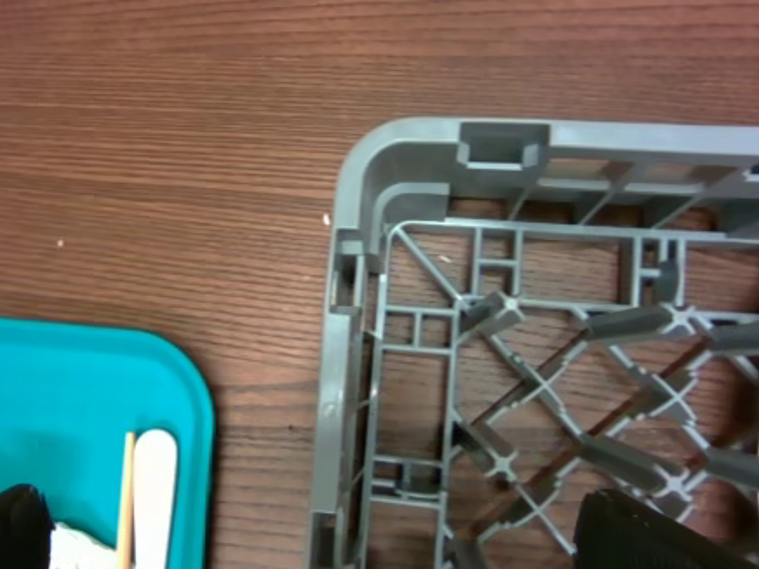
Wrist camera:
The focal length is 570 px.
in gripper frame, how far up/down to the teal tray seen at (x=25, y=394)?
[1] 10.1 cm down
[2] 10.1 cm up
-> 1
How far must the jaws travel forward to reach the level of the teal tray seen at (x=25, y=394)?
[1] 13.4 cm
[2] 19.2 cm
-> 2
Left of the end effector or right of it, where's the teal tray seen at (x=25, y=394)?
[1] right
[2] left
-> 2
